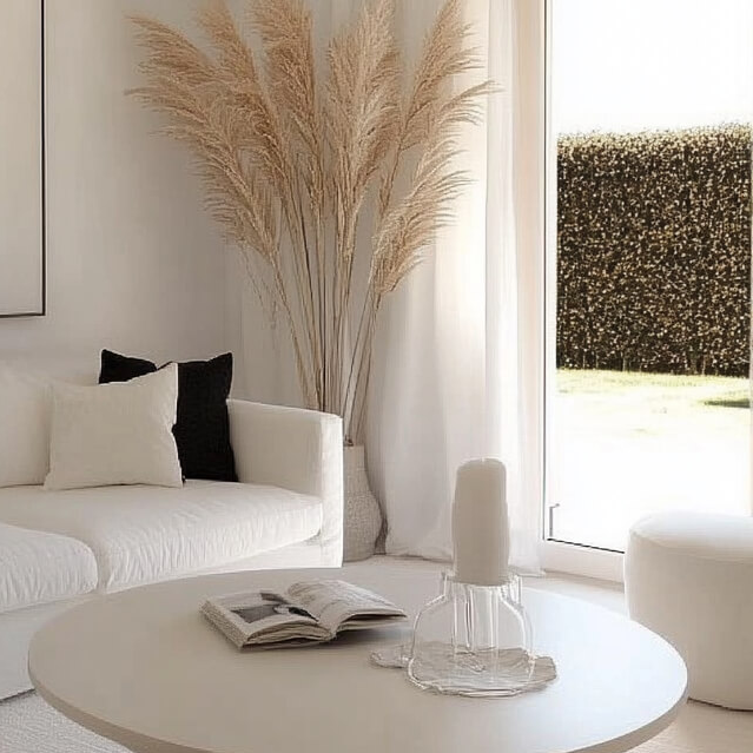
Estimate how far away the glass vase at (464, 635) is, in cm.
230.9
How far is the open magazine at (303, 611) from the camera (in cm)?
245.1
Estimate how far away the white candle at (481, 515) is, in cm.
216.8
